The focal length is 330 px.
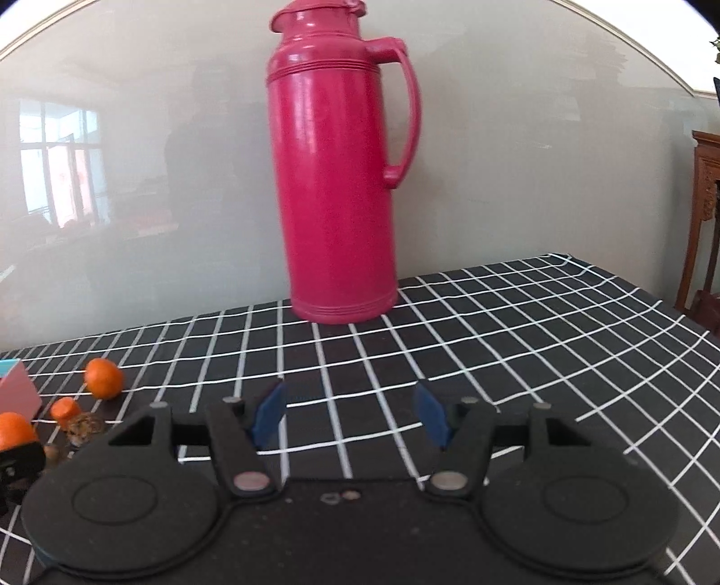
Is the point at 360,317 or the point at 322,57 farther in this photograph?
the point at 360,317

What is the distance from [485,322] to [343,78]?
290mm

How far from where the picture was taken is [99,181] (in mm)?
342

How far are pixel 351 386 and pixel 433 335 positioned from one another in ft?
0.355

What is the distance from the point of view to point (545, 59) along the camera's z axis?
15.56 inches

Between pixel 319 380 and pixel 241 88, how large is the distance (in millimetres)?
366

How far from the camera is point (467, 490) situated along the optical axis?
53 mm

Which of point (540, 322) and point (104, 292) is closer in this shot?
point (540, 322)

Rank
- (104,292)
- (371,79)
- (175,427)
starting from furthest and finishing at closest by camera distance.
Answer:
(104,292), (371,79), (175,427)

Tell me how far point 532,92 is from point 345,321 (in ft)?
1.609

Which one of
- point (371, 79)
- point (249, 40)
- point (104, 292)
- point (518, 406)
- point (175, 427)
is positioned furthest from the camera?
point (104, 292)

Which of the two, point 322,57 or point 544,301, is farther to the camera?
point 544,301

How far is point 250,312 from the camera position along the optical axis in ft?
1.344

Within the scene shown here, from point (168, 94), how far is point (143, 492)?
463 millimetres

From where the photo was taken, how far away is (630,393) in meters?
0.201

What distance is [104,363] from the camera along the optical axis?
0.246m

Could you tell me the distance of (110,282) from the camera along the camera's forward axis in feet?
1.304

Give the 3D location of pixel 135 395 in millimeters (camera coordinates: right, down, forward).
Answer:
(-205, 84, 262)

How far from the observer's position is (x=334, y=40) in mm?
256

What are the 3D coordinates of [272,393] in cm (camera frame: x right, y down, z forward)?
(-2.7, 2.9, 10.8)

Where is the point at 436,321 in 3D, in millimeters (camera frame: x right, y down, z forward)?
(90, 17, 350)

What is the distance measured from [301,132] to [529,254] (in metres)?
0.438

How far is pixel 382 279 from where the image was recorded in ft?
1.208
